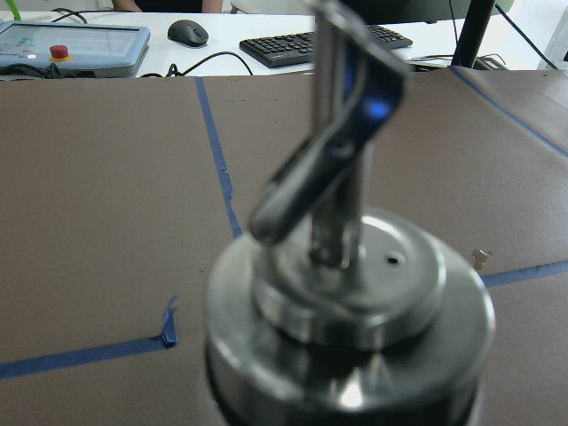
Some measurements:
Question: How much length does the dark mouse have? Measure in centimetres. A rough figure will do.
Answer: ~9 cm.

